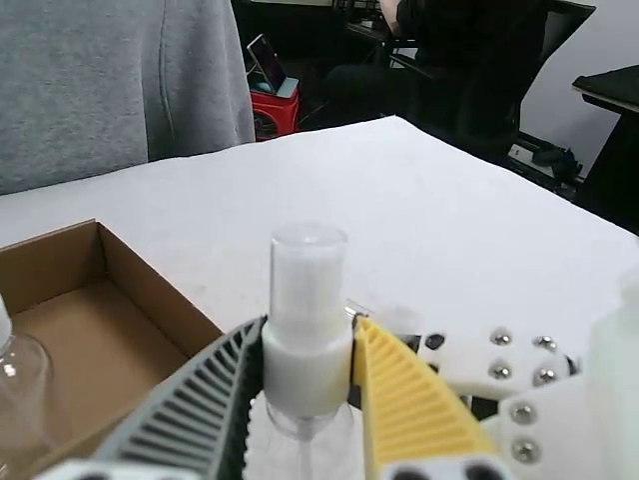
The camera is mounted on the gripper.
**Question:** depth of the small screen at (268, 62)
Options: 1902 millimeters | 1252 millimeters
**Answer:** 1902 millimeters

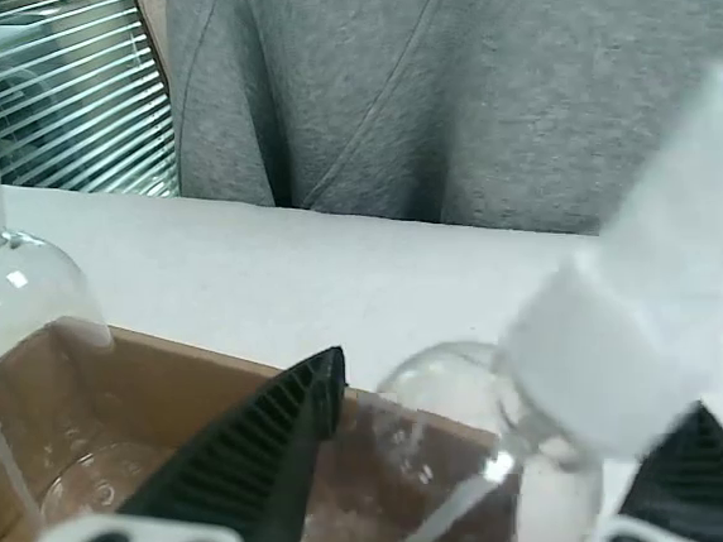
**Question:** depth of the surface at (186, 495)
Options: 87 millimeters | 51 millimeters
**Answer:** 87 millimeters

